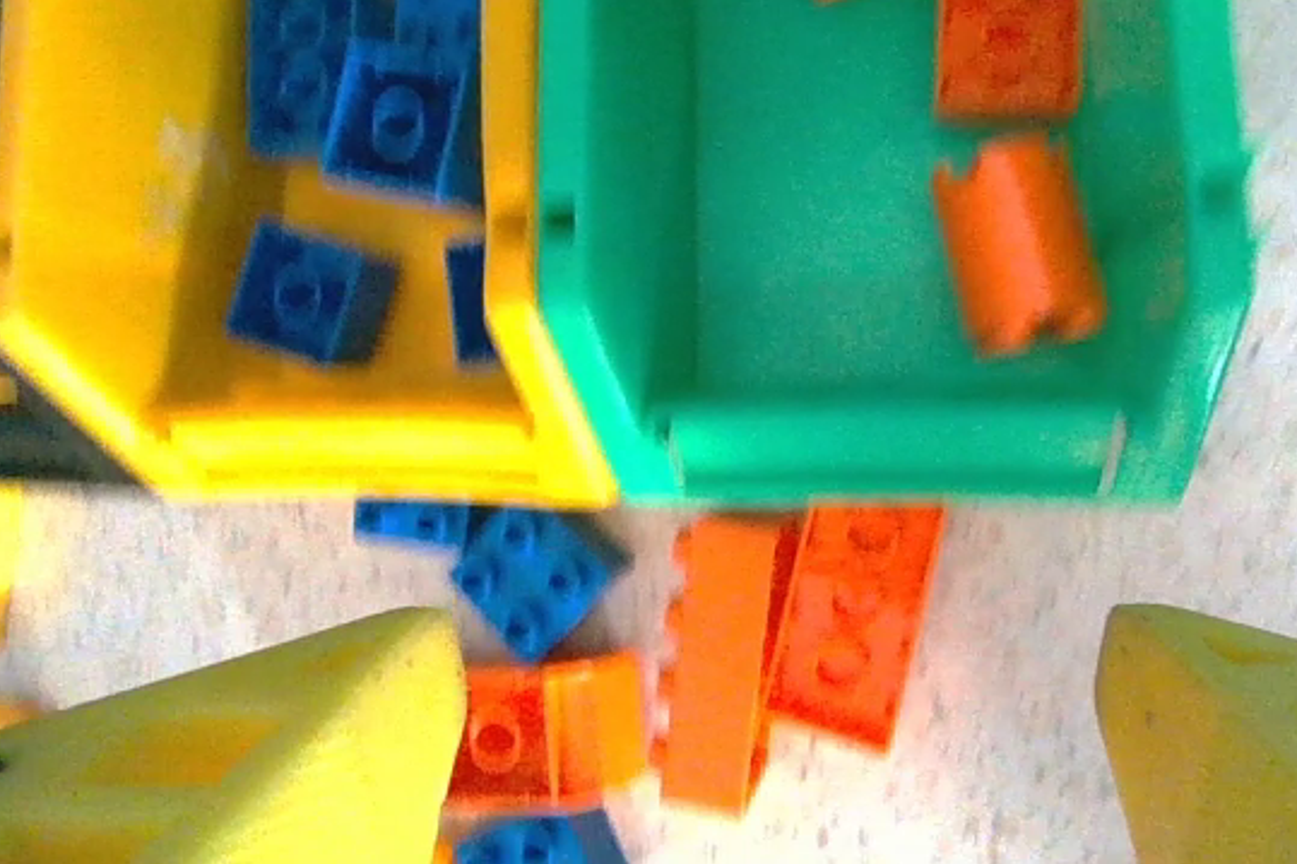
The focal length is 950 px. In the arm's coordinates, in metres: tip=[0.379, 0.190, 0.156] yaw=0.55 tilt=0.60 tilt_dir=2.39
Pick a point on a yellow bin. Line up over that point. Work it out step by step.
Yellow bin: at (138, 8)
Where the gripper would land: (878, 515)
Gap right in the picture ≈ -0.166 m
Gap up in the picture ≈ 0.121 m
Picture right, in the arm's axes = (cos(yaw), sin(yaw)) = (cos(0.55), sin(0.55)) = (0.853, 0.523)
Picture up, in the arm's axes = (-sin(yaw), cos(yaw)) = (-0.523, 0.853)
Move = gap right × picture right + gap up × picture up = -0.166 × (0.853, 0.523) + 0.121 × (-0.523, 0.853) = (-0.205, 0.016) m
New position = tip + move = (0.379, 0.190) + (-0.205, 0.016) = (0.174, 0.206) m
Length of the move = √((-0.205)² + 0.016²) = 0.206 m
Lined up before the move (within 0.02 m)? 0.206 ≥ 0.02, so no
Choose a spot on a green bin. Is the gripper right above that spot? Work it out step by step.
Green bin: at (737, 198)
Where the gripper would land: (878, 515)
Gap right in the picture ≈ -0.034 m
Gap up in the picture ≈ 0.080 m
Picture right, in the arm's axes = (cos(yaw), sin(yaw)) = (cos(0.55), sin(0.55)) = (0.853, 0.523)
Picture up, in the arm's axes = (-sin(yaw), cos(yaw)) = (-0.523, 0.853)
Move = gap right × picture right + gap up × picture up = -0.034 × (0.853, 0.523) + 0.080 × (-0.523, 0.853) = (-0.071, 0.050) m
New position = tip + move = (0.379, 0.190) + (-0.071, 0.050) = (0.308, 0.240) m
Length of the move = √((-0.071)² + 0.050²) = 0.087 m
Lined up (within 0.02 m)? 0.087 ≥ 0.02, so no
